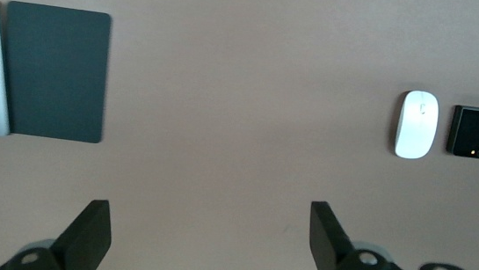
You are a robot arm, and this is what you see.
How long is the white mouse near column 420, row 109 in actual size?
=> 11cm
To grasp the white mouse near column 420, row 109, what opening width is needed?
=> 6cm
What's the camera's distance to the white mouse near column 420, row 109?
=> 54cm
